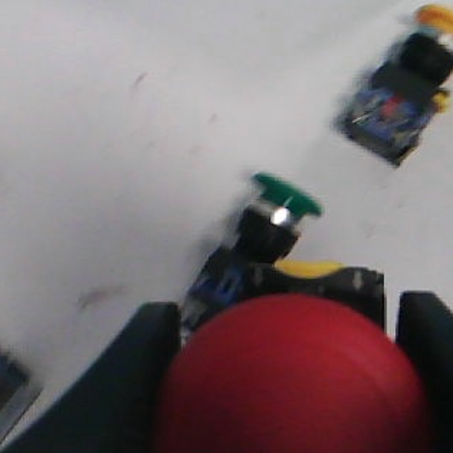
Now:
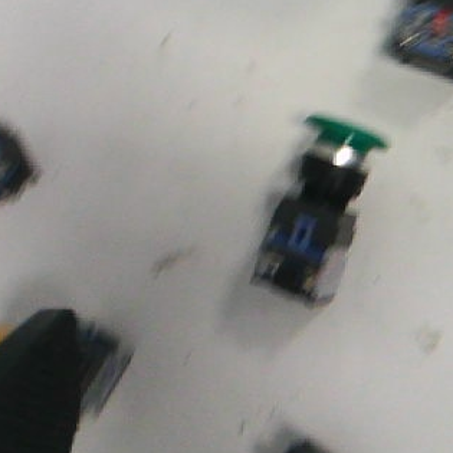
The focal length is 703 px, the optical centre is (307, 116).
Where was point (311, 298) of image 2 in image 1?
hidden
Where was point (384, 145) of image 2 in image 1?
[318, 212]
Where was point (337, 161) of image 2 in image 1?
[274, 220]
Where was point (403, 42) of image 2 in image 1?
[354, 120]
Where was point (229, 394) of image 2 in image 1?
hidden
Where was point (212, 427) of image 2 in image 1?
out of view
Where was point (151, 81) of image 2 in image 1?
[116, 117]
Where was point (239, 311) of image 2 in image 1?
hidden
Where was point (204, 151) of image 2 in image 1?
[155, 190]
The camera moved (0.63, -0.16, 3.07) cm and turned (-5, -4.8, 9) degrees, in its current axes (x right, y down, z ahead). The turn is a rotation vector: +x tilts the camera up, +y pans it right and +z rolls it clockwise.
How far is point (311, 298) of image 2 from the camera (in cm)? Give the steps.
Match in image 1: hidden, so can't triangulate
Depth ≈ 28.2 cm
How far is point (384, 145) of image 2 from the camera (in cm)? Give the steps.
Match in image 1: (318, 212)
Lens distortion: small
Without the rotation = (318, 212) rotated by (5, 4.8, -9) degrees = (387, 143)
Shift in x = 387 − 384 = 3 px, too small to triangulate
Depth ≈ 29.5 cm
